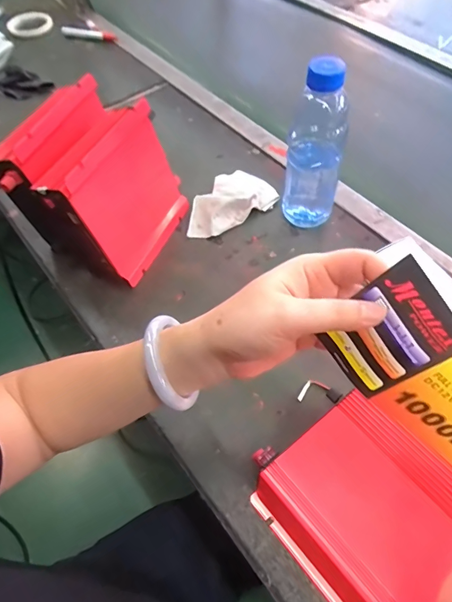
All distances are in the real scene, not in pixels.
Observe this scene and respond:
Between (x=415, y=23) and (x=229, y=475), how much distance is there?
1010 mm

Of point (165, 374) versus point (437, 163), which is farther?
point (437, 163)

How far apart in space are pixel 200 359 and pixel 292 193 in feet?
1.192

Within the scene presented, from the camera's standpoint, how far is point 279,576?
1.195 feet

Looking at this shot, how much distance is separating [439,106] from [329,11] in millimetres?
409

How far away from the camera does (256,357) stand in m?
0.264

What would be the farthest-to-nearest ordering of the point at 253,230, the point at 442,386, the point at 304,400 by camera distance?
the point at 253,230 → the point at 304,400 → the point at 442,386

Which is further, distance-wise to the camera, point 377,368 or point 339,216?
point 339,216

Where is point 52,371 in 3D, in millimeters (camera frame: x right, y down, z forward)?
(-146, 60, 350)

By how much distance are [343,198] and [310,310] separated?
0.438 metres

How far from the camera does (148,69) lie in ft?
2.624

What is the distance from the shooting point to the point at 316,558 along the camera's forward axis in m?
0.359

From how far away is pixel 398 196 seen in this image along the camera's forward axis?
878 millimetres

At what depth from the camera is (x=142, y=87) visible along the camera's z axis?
0.802m

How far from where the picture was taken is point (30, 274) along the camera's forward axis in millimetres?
1398

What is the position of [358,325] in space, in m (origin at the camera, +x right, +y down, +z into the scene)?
(0.077, 0.014, 0.239)

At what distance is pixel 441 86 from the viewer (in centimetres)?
75.3

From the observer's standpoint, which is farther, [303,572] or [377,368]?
[303,572]

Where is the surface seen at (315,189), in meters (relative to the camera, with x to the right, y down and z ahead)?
(0.119, -0.146, 0.558)

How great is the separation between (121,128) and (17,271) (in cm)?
109.3

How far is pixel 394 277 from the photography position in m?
0.234

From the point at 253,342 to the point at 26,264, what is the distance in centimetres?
133.7

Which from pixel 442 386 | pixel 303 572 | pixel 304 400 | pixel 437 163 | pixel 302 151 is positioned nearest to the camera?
pixel 442 386
